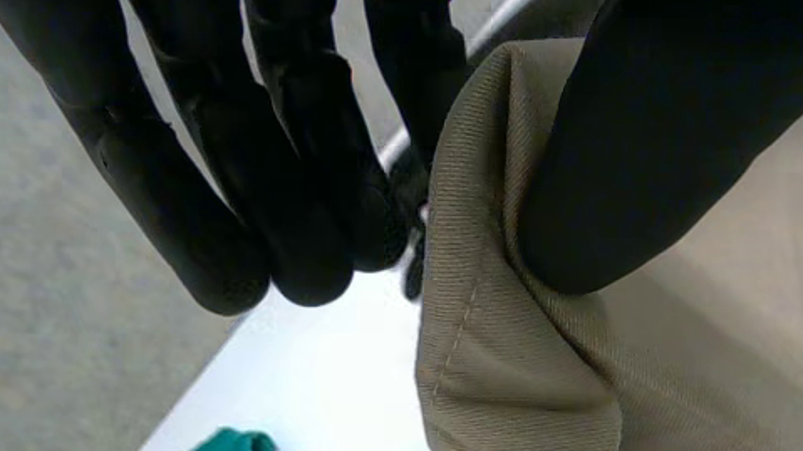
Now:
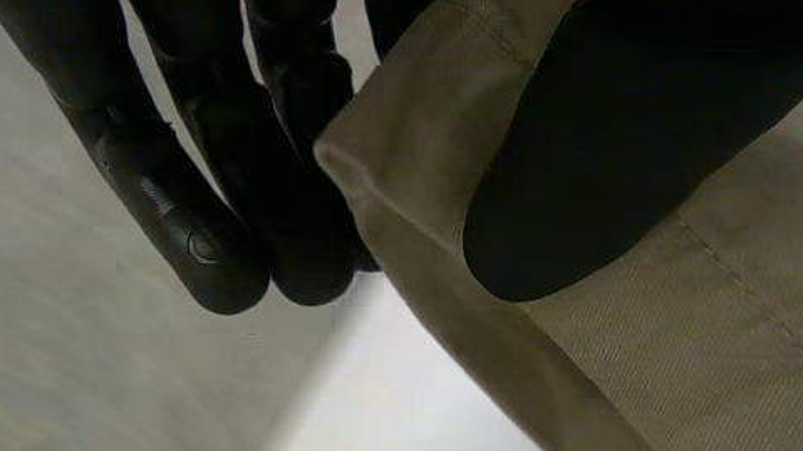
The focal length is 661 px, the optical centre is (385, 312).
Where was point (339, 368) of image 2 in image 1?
[251, 328]
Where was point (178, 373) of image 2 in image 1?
[124, 313]
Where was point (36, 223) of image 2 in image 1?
[29, 181]
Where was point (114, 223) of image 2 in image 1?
[90, 190]
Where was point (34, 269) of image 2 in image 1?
[23, 216]
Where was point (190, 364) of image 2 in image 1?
[134, 308]
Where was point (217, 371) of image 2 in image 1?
[154, 317]
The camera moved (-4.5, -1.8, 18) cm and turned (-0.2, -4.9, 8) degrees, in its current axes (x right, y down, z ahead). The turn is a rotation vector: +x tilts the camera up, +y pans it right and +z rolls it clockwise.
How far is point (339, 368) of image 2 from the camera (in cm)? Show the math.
Same point in image 1: (251, 328)
Lens distortion: small
Corrected for the turn = (251, 328) rotated by (0.2, 4.9, -8) degrees = (312, 340)
Disparity in y = 340 − 368 = -28 px
Pixels from centre = 340 − 312 = 28 px
Depth = (focal length × move down − pixels from centre × move ahead) / disparity = (661 × (-1.8) − 28 × 18) / (-28) = (-1189.8 − 504) / (-28) = -1693.8 / (-28) = 60.5 cm
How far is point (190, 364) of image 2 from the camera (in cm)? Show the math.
Same point in image 1: (134, 308)
Lens distortion: small
Corrected for the turn = (134, 308) rotated by (0.2, 4.9, -8) degrees = (198, 336)
Disparity in y = 336 − 364 = -28 px
Pixels from centre = 336 − 312 = 24 px
Depth = (focal length × move down − pixels from centre × move ahead) / disparity = (661 × (-1.8) − 24 × 18) / (-28) = (-1189.8 − 432) / (-28) = -1621.8 / (-28) = 57.9 cm
